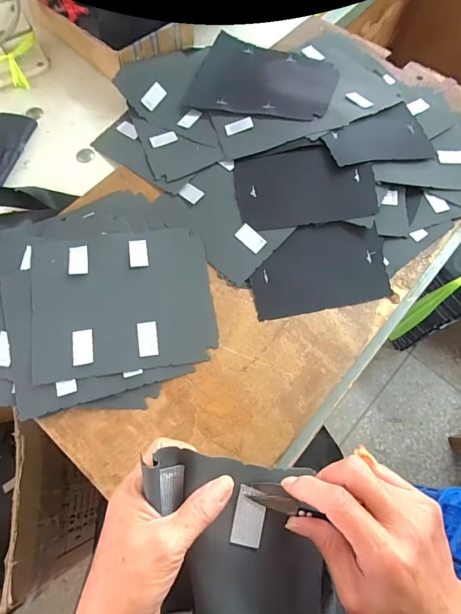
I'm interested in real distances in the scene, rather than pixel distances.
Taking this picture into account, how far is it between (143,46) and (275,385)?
503mm

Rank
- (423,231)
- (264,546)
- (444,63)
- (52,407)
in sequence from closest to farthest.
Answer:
(264,546)
(52,407)
(423,231)
(444,63)

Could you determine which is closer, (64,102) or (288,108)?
(288,108)

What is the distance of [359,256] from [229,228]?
0.533ft

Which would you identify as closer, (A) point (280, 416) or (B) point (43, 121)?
(A) point (280, 416)

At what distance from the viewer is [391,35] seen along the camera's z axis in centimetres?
95.4

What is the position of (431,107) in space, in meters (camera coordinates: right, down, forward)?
(0.302, -0.299, 0.543)

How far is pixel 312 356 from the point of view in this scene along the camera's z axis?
0.404 m

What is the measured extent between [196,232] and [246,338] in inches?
5.83

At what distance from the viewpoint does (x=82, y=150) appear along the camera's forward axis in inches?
20.16

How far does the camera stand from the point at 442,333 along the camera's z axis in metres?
1.242

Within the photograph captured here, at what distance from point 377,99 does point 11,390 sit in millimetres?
606

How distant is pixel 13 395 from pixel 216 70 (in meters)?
0.522

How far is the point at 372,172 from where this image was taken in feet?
1.493

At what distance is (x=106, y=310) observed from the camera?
39.7 centimetres

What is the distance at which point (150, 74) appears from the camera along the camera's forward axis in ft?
1.707

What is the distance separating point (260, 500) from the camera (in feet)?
0.794

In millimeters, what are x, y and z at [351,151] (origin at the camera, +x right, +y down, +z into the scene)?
(152, -196, 455)

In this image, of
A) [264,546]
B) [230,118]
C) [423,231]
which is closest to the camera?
[264,546]

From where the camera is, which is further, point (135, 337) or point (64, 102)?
point (64, 102)

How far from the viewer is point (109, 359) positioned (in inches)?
15.05

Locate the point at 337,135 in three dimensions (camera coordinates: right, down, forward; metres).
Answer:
(0.137, -0.220, 0.465)

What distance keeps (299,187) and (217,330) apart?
0.207 m
